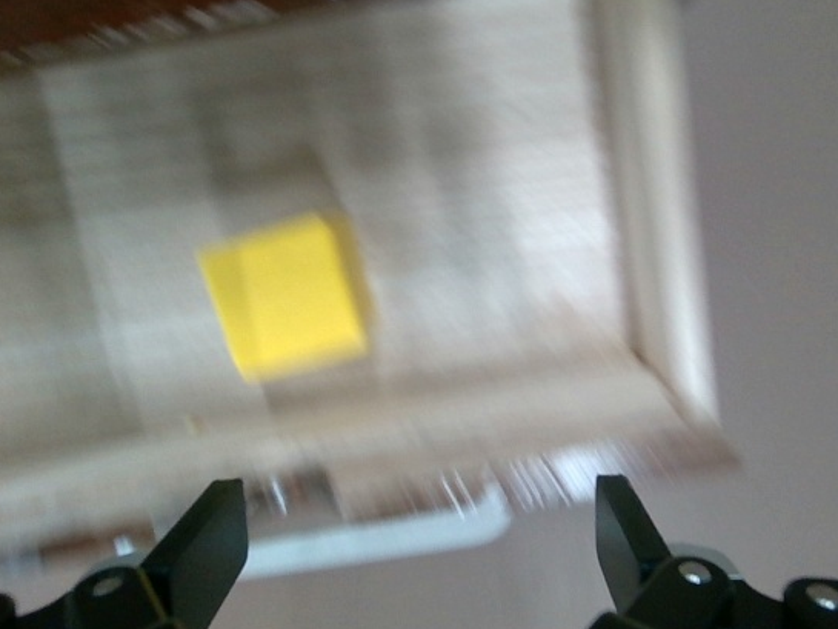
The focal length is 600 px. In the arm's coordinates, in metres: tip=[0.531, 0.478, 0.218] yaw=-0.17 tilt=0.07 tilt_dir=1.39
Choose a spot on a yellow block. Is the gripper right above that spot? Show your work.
Yellow block: at (283, 283)
Spot straight below the gripper: (434, 392)
Gap right in the picture ≈ -0.062 m
Gap up in the picture ≈ 0.051 m
Picture right, in the arm's axes = (cos(yaw), sin(yaw)) = (cos(-0.17), sin(-0.17)) = (0.986, -0.169)
Picture up, in the arm's axes = (-sin(yaw), cos(yaw)) = (0.169, 0.986)
Move = gap right × picture right + gap up × picture up = -0.062 × (0.986, -0.169) + 0.051 × (0.169, 0.986) = (-0.053, 0.061) m
Goal = tip + move = (0.531, 0.478) + (-0.053, 0.061) = (0.478, 0.539) m
Distance to move = √((-0.053)² + 0.061²) = 0.081 m
Lined up (within 0.02 m)? 0.081 ≥ 0.02, so no
